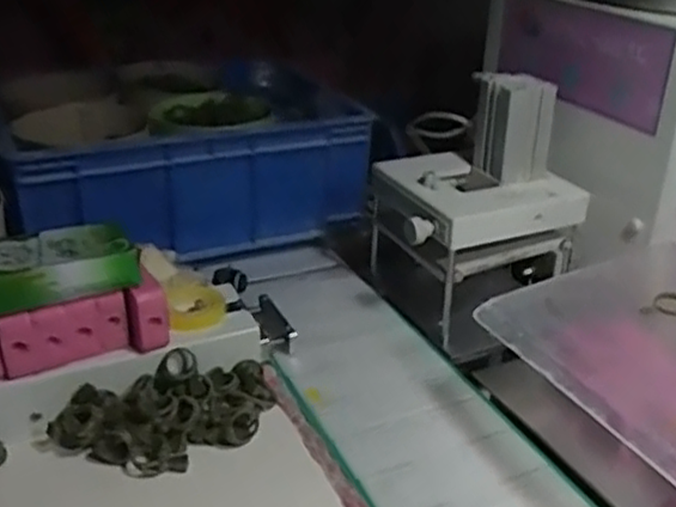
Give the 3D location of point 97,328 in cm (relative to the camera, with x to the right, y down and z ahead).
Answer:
(-15.2, 4.7, 49.1)

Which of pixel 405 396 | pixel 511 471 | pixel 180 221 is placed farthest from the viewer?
pixel 180 221

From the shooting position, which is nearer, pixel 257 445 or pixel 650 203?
pixel 257 445

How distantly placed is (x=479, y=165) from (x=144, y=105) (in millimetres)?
322

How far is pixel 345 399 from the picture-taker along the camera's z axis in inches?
20.82

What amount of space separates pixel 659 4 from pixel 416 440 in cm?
38.3

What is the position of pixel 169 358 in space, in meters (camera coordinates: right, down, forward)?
(-0.112, 0.070, 0.515)

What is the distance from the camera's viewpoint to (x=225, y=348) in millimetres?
530

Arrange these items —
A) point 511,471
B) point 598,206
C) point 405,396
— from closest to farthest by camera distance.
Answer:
point 511,471 → point 405,396 → point 598,206

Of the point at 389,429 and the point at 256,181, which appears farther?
the point at 256,181

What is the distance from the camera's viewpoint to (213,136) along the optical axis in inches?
26.00

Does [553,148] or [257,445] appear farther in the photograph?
[553,148]

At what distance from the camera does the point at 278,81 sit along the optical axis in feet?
2.558

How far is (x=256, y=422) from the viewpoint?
19.76 inches

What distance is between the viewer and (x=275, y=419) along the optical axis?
1.673 ft

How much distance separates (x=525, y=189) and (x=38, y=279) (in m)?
0.349

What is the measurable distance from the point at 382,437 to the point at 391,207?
22.5 cm

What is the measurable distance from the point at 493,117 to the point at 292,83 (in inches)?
10.14

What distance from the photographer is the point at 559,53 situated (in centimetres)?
60.9

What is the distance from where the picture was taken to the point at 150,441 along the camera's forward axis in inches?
18.71

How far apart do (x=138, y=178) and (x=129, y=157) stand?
3.0 cm

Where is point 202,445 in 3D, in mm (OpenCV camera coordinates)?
(-86, 122, 490)

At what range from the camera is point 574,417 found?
21.32 inches
